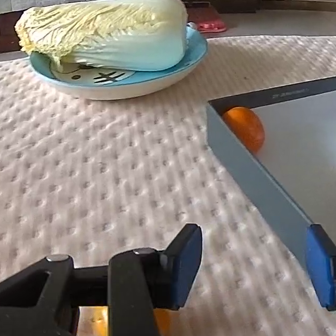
### What's the camera's distance to the shallow grey box at pixel <255, 183>? Round it.
25 cm from the camera.

### is pixel <136, 239> behind the whole napa cabbage at pixel <108, 33> depth-wise
(yes/no)
no

### Pixel <63, 99> — depth? Round it.
The camera is 39 cm from pixel <63, 99>.

